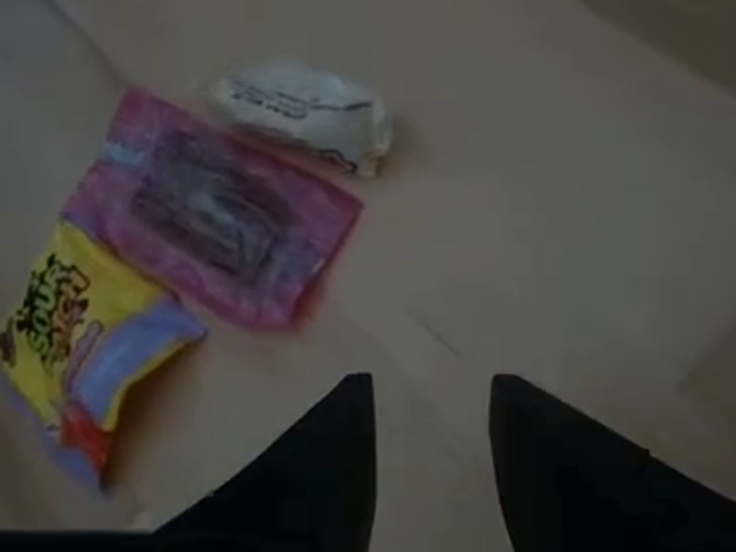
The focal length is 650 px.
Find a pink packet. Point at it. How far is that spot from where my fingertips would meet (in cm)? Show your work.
Where the fingertips would meet: pixel (439, 398), depth ≈ 10.9 cm
Pink packet: pixel (210, 214), depth ≈ 21.6 cm
Ahead = object depth - fingertip depth = 21.6 - 10.9 = 10.7 cm
Right of the fingertips ≈ -6.6 cm
Down from the fingertips ≈ -4.3 cm
Total distance = √(ahead² + right² + down²) = √(10.7² + (-6.6)² + (-4.3)²) = 13.3 cm
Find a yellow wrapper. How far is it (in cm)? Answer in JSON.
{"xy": [97, 325], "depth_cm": 20.6}
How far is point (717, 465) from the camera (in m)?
0.148
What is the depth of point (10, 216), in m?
0.262
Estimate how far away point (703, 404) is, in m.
0.152
